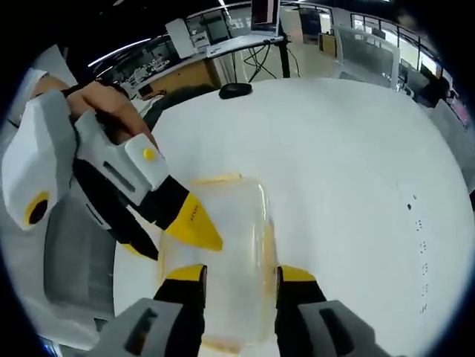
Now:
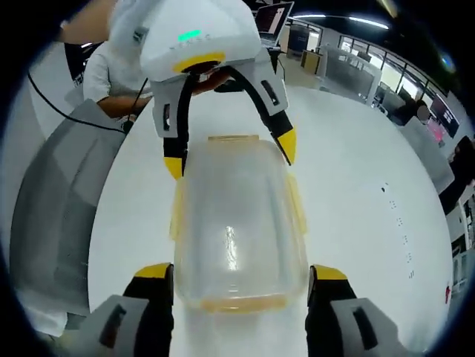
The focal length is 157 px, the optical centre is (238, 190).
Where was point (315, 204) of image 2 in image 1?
[319, 236]
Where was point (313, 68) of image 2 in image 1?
[332, 50]
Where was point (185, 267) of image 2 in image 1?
hidden
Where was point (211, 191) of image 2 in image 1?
hidden
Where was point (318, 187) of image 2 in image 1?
[325, 214]
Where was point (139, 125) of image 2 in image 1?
hidden
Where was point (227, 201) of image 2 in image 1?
hidden
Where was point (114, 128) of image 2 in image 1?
hidden
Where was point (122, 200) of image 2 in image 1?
hidden
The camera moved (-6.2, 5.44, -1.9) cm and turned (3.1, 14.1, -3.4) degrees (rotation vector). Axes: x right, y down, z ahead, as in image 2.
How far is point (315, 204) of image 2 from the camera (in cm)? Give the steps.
Same point in image 1: (319, 236)
Lens distortion: too large to triangulate
Depth: about 21.7 cm
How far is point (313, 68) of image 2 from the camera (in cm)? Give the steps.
Same point in image 1: (332, 50)
Lens distortion: too large to triangulate
Depth: about 274.3 cm
